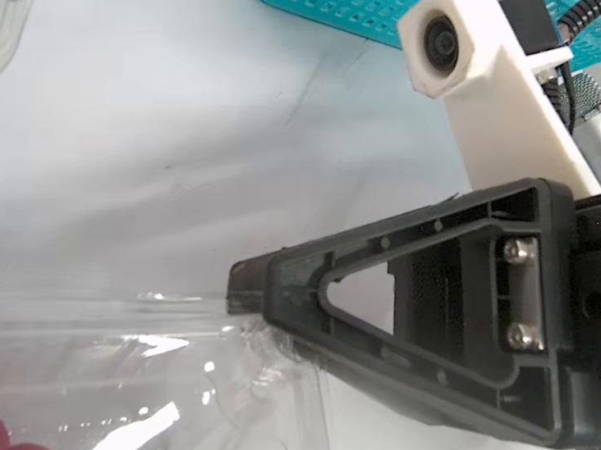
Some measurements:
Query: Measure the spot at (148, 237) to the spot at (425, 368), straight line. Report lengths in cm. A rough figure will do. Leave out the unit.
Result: 11
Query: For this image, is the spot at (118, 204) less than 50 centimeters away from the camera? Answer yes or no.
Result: Yes.
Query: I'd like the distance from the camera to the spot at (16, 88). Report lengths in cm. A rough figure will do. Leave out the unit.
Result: 20
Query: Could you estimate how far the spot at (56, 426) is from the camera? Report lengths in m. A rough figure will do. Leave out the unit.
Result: 0.17
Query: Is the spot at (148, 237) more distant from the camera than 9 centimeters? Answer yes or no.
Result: Yes.
